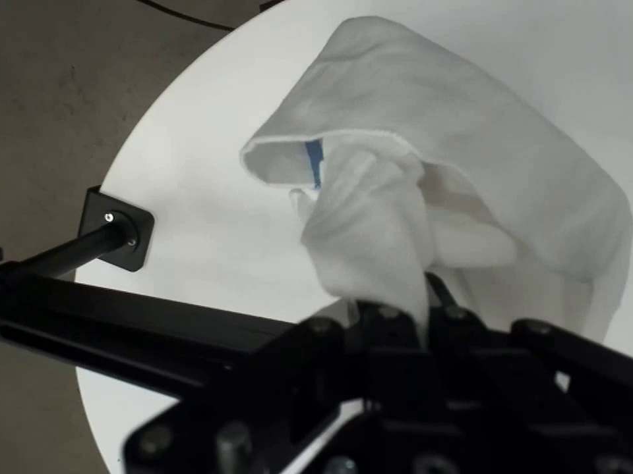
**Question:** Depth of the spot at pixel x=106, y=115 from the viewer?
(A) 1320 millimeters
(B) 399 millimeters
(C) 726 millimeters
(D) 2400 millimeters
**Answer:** A

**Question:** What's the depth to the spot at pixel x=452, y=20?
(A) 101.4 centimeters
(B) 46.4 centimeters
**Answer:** B

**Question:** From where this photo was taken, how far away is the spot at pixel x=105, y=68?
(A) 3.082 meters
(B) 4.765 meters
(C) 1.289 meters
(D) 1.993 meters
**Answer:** C

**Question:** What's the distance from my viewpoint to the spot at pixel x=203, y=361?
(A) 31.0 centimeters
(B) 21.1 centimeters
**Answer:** A

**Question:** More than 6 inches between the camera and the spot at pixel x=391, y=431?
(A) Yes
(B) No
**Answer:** B

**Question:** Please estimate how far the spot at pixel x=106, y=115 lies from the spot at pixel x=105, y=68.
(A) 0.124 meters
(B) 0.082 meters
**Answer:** A

